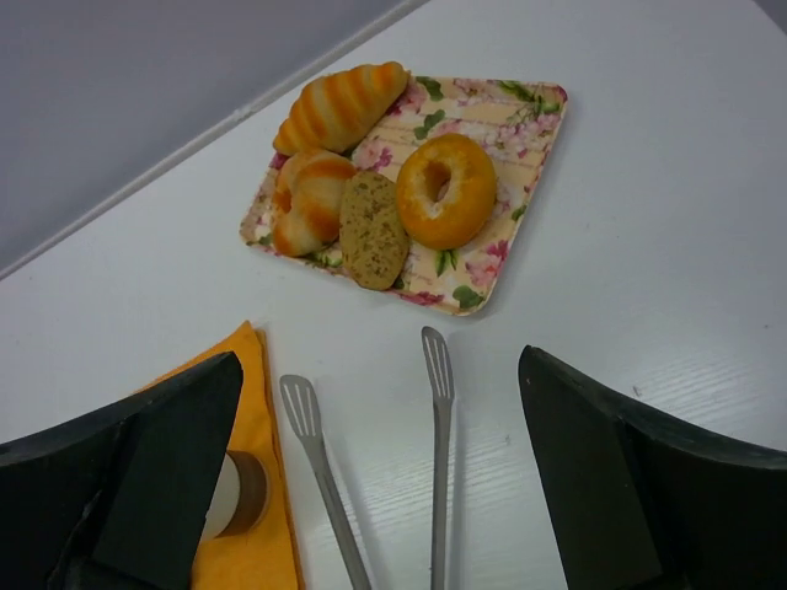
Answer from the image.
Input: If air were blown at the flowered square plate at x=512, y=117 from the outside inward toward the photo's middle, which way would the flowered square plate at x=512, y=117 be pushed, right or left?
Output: Left.
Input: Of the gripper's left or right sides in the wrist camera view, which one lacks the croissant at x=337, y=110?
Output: Right.
